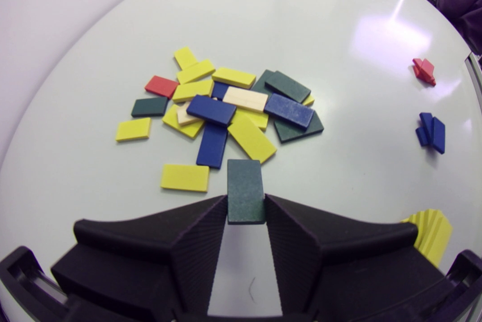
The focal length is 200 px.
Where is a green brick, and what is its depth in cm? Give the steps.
Position in the image: (245, 191)
Opposite edges: (227, 192), (263, 191)
Size in the image = √((263 - 227)² + (192 - 191)²) = 36 px
Actual size ≈ 2.3 cm
Depth = focal length × actual size / size in the image = 200 × 2.3 / 36 = 12.8 cm
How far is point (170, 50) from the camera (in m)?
0.242
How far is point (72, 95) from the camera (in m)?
0.234
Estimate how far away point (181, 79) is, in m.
0.209
